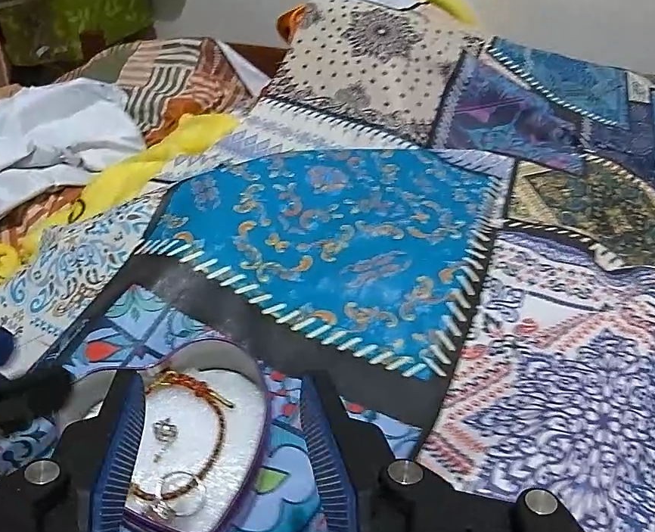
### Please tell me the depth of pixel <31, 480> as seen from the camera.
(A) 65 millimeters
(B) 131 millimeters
(A) 65 millimeters

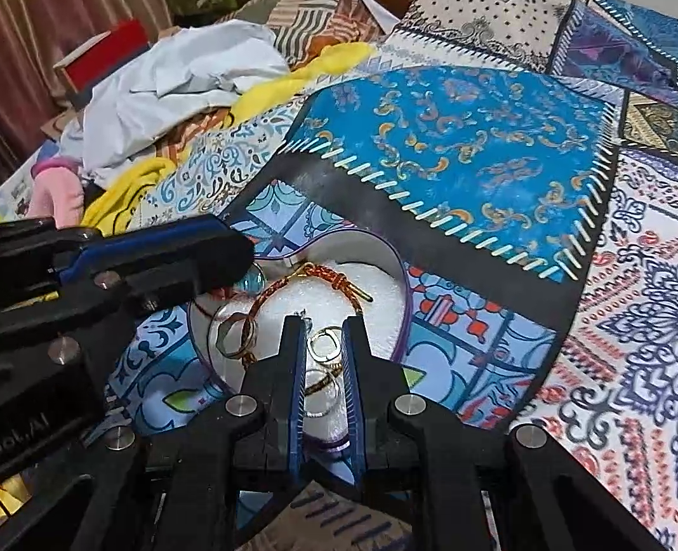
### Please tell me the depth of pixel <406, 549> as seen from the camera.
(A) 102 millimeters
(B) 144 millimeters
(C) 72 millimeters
(A) 102 millimeters

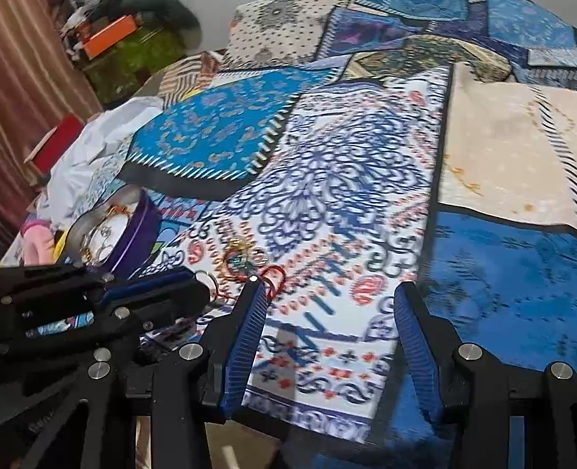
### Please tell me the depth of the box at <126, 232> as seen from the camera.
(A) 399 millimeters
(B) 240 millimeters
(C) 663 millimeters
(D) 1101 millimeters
(B) 240 millimeters

